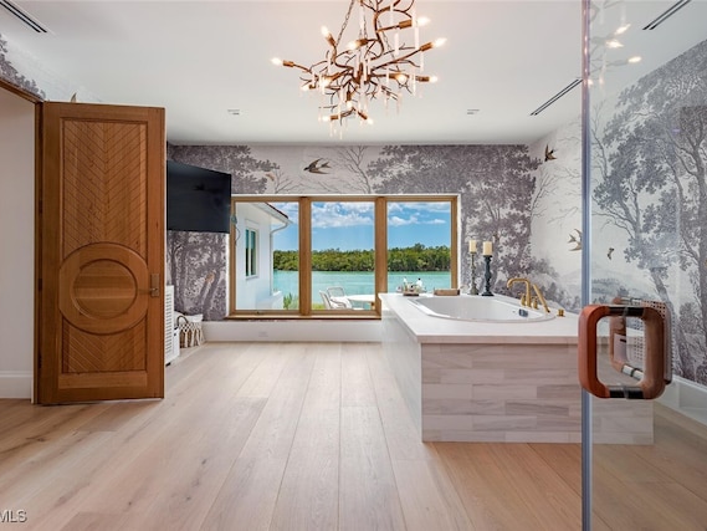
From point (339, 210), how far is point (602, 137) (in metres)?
4.78

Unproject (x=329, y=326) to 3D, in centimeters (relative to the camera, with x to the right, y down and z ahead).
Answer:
(-30, 77, 537)

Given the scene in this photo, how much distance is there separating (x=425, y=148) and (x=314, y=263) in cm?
202

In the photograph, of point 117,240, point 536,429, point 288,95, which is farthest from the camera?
point 288,95

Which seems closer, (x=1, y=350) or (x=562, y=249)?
(x=1, y=350)

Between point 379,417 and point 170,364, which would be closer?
point 379,417

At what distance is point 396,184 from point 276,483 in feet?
13.2

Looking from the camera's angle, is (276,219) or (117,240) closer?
(117,240)

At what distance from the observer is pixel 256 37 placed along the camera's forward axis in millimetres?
2750

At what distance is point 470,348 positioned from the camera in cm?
248

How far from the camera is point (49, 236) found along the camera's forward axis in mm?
3008

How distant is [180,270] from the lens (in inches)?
210

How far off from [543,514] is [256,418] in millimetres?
1727

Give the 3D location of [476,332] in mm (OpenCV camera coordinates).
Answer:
(721, 394, 2535)

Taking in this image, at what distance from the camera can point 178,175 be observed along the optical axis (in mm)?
4619

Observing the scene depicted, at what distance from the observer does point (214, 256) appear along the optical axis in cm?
534

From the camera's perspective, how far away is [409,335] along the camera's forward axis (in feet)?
9.33

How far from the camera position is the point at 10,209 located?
314cm

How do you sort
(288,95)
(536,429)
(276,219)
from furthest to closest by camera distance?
1. (276,219)
2. (288,95)
3. (536,429)

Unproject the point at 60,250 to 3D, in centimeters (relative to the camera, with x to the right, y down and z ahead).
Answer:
(-214, -11, 303)

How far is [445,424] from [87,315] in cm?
260

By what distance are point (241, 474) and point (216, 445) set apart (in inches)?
15.3

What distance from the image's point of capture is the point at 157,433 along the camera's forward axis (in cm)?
251
